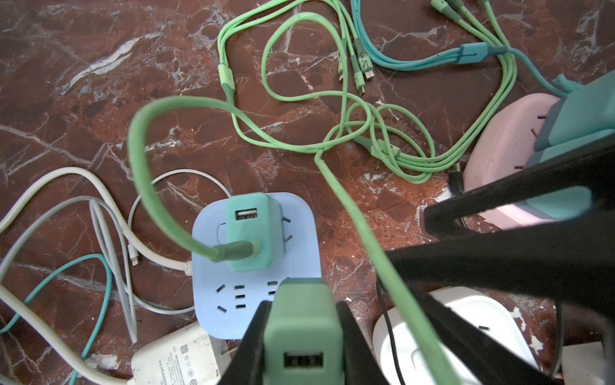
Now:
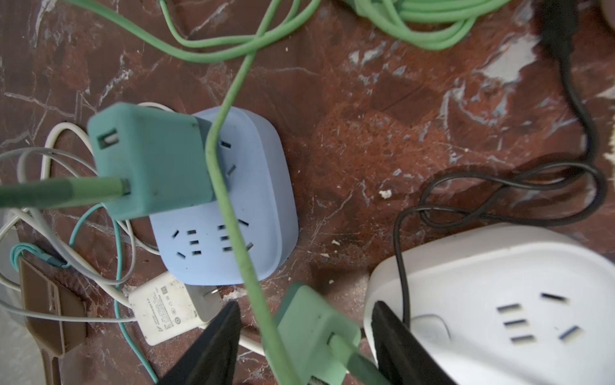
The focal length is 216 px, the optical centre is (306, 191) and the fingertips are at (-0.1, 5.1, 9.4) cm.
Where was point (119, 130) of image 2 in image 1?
[260, 210]
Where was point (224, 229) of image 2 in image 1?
[274, 284]
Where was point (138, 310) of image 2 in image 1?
[143, 376]
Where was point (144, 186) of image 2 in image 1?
[270, 249]
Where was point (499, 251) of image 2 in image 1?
[457, 301]
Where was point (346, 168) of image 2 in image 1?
[359, 243]
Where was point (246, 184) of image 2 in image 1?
[299, 250]
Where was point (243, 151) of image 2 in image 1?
[300, 226]
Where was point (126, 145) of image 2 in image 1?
[264, 221]
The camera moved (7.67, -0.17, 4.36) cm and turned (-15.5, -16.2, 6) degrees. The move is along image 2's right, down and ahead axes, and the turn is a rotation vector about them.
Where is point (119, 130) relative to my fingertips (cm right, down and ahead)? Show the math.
Same point in image 1: (260, 210)
Lens distortion: small
With the camera's turn undone = (260, 210) rotated by (15.5, 16.2, -6) degrees = (321, 152)
Parallax in x = 321 - 119 = 202 px
Pixels from centre = 321 - 306 = 15 px
Depth = (focal length * move right - pixels from centre * move ahead) / parallax = (216 * 7.67 - 15 * 4.36) / 202 = (1656.72 - 65.4) / 202 = 1591.32 / 202 = 7.9 cm
Right of the camera = (x - centre x) * depth / focal length = (119 - 306) * 7.9 / 216 = -6.8 cm
Down from the camera = (y - centre y) * depth / focal length = (130 - 191) * 7.9 / 216 = -2.2 cm
Offset = (right, down, depth) - fingertips = (-6.8, -2.2, 7.9) - (-0.1, 5.1, 9.4) = (-6.7, -7.3, -1.5) cm
Between the fingers? no
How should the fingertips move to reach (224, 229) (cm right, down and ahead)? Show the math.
Same point in image 1: (274, 284)
Lens distortion: small
With the camera's turn undone = (274, 284) rotated by (15.5, 16.2, -6) degrees = (342, 220)
Parallax in x = 342 - 224 = 118 px
Pixels from centre = 342 - 306 = 36 px
Depth = (focal length * move right - pixels from centre * move ahead) / parallax = (216 * 7.67 - 36 * 4.36) / 118 = (1656.72 - 156.96) / 118 = 1499.76 / 118 = 12.7 cm
Right of the camera = (x - centre x) * depth / focal length = (224 - 306) * 12.7 / 216 = -4.8 cm
Down from the camera = (y - centre y) * depth / focal length = (229 - 191) * 12.7 / 216 = 2.2 cm
Offset = (right, down, depth) - fingertips = (-4.8, 2.2, 12.7) - (-0.1, 5.1, 9.4) = (-4.7, -2.9, 3.3) cm
Between the fingers? no
